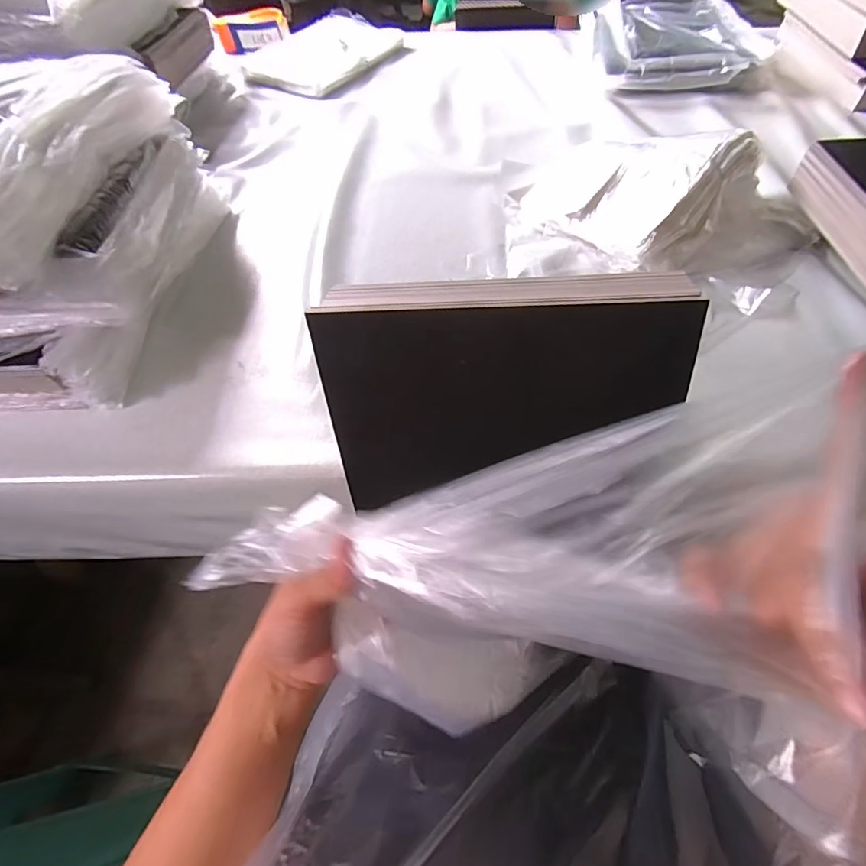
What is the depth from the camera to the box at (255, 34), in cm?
104.2
